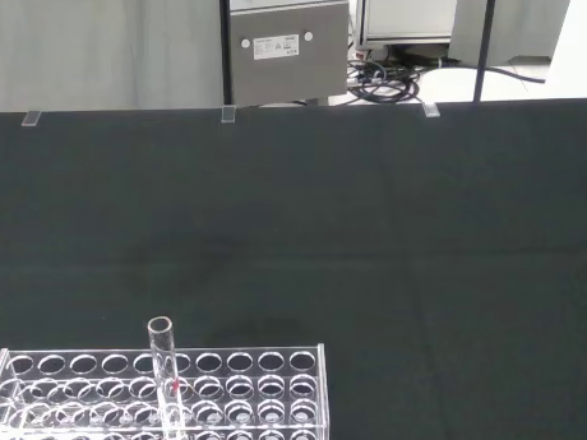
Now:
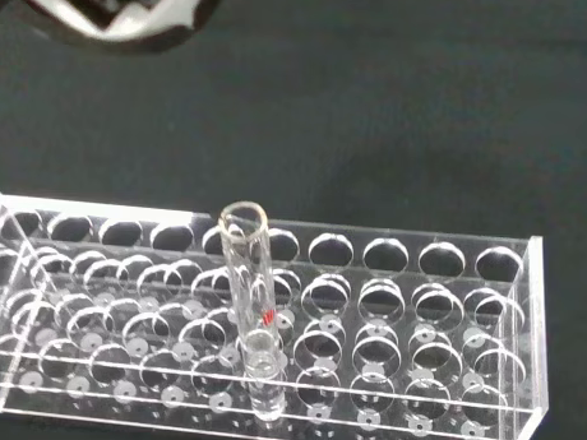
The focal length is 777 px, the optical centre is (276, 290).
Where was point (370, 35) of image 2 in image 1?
[228, 257]
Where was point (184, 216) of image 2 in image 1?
[121, 351]
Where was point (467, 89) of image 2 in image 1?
[290, 284]
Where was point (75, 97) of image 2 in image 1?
[37, 306]
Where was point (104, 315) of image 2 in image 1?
[69, 423]
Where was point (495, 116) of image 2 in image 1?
[308, 297]
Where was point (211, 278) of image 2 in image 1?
[137, 394]
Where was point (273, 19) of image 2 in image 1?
[166, 252]
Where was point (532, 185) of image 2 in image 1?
[332, 333]
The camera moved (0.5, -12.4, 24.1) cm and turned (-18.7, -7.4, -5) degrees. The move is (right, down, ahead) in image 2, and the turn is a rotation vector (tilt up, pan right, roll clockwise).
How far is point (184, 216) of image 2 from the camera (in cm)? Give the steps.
In image 1: (121, 351)
Lens distortion: small
Without the rotation = (121, 351) rotated by (18.7, 7.4, 5) degrees = (227, 85)
Disparity in y = 85 - 216 = -131 px
Pixels from centre = 85 - 290 = -205 px
Depth = (focal length * move down - pixels from centre * move ahead) / disparity = (777 * (-12.4) - (-205) * 24.1) / (-131) = (-9634.8 - (-4940.5)) / (-131) = -4694.3 / (-131) = 35.8 cm
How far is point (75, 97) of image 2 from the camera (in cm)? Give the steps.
In image 1: (37, 306)
Lens distortion: small
Without the rotation = (37, 306) rotated by (18.7, 7.4, 5) degrees = (145, 31)
Disparity in x = 145 - 75 = 70 px
Pixels from centre = 145 - 276 = -131 px
Depth = (focal length * move right - pixels from centre * move ahead) / disparity = (777 * 0.5 - (-131) * 24.1) / 70 = (388.5 - (-3157.1)) / 70 = 3545.6 / 70 = 50.7 cm
